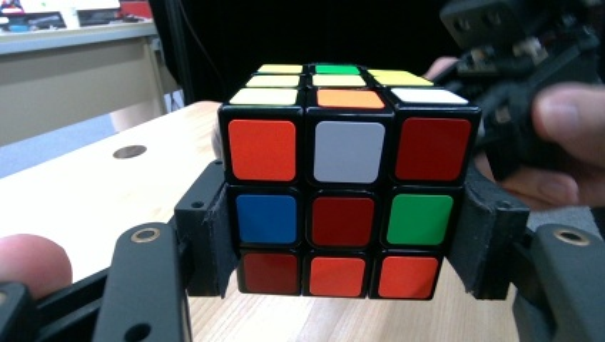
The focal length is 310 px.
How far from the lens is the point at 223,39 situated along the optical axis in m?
1.365

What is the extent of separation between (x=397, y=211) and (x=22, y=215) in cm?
42.8

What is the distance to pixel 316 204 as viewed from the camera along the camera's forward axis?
8.4 cm

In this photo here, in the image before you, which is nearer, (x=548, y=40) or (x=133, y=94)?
(x=548, y=40)

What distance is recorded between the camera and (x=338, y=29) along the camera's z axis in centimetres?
114.4

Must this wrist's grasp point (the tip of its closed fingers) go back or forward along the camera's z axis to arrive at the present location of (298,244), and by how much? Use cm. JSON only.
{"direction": "back", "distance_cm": 2.2}

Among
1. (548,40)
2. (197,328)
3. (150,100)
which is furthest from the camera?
(150,100)

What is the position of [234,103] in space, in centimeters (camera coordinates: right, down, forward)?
(-1.7, -1.7, 7.7)

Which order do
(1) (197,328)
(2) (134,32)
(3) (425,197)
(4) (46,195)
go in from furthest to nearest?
(2) (134,32) → (4) (46,195) → (1) (197,328) → (3) (425,197)

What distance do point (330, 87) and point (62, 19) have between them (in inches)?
73.68

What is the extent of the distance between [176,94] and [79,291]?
2017mm

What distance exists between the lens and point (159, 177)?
1.353ft

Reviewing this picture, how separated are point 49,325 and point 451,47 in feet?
3.880

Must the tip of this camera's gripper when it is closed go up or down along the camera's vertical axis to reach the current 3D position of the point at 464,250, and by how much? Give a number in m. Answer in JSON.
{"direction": "down", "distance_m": 0.019}

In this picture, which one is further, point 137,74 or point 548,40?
point 137,74

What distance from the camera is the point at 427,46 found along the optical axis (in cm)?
104.4

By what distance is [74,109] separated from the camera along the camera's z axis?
1.396 m

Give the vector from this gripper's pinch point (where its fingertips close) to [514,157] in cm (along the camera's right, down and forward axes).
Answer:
(10.6, -0.9, 5.6)

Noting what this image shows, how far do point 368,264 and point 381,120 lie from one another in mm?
43

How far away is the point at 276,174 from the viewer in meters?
0.081

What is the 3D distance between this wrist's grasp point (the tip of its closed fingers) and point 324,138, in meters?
0.037

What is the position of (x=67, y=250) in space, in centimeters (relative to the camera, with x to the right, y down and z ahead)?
(-22.6, 7.6, 29.6)

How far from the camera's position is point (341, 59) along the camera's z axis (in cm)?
118.9

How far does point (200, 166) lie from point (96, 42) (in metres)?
1.367

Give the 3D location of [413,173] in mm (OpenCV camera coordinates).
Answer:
(28, 1, 79)

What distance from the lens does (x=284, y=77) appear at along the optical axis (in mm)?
105

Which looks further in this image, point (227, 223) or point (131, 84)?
point (131, 84)
